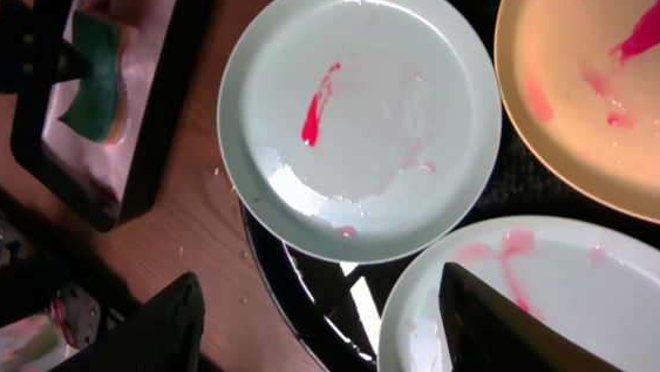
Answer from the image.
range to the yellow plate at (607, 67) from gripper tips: 20.1 cm
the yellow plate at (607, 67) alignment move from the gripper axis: right: 15.3 cm, then up: 3.3 cm
